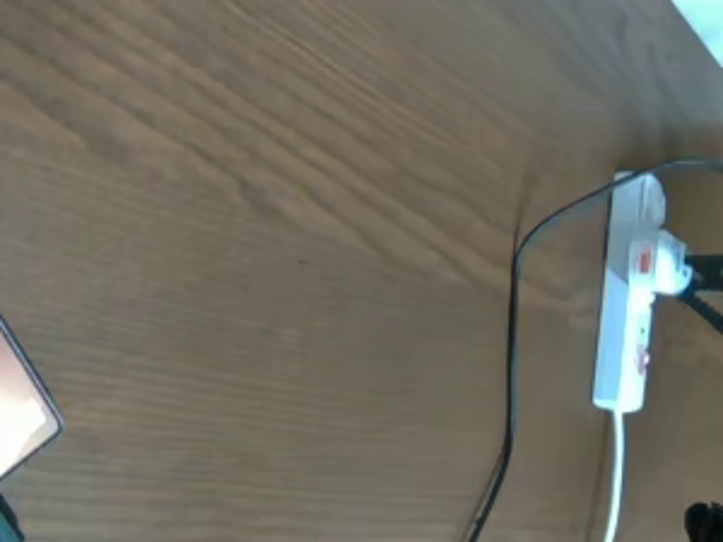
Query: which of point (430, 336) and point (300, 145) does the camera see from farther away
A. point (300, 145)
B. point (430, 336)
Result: B
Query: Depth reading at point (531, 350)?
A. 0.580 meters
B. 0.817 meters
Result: A
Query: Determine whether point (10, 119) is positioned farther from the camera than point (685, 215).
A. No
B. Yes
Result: A
